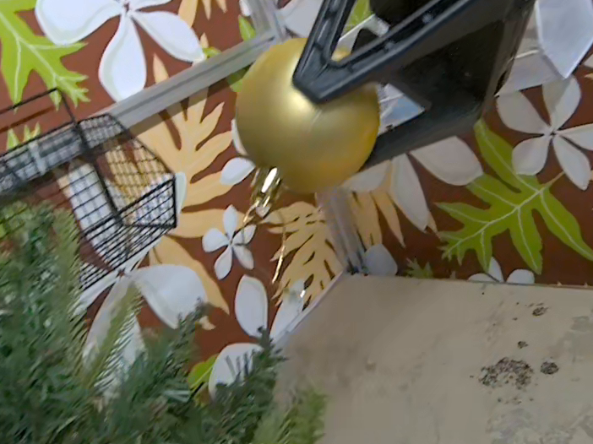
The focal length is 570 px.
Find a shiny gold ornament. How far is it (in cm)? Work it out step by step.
Pixel: (312, 143)
Opposite edges: (241, 82), (364, 162)
Size in the image = √((364 − 241)² + (162 − 82)²) = 147 px
Actual size ≈ 5.4 cm
Distance from the camera = focal length × actual size ÷ size in the image = 570 × 5.4 ÷ 147 = 20.9 cm
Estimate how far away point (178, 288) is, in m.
0.76
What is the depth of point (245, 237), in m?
0.85
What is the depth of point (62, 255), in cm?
27.5
